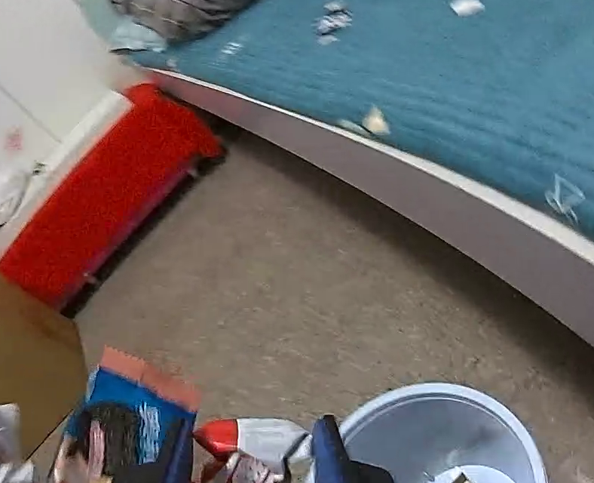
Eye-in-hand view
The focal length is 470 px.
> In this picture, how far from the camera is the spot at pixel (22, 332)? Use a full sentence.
The depth of the spot at pixel (22, 332) is 110.2 cm.
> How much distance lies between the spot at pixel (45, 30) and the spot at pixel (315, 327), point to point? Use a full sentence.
The estimated distance from the spot at pixel (315, 327) to the spot at pixel (45, 30) is 137.2 cm.
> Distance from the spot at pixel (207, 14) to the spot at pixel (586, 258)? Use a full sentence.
Going straight from the spot at pixel (586, 258) to the spot at pixel (207, 14) covers 98.2 cm.
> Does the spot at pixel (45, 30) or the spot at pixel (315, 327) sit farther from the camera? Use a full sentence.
Of the spot at pixel (45, 30) and the spot at pixel (315, 327), the camera is farther from the spot at pixel (45, 30).
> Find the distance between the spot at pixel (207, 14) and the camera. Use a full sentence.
The range from the camera to the spot at pixel (207, 14) is 99.6 cm.
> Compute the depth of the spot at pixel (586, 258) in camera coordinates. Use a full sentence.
From the viewpoint of this photo, the spot at pixel (586, 258) is 28.6 cm away.
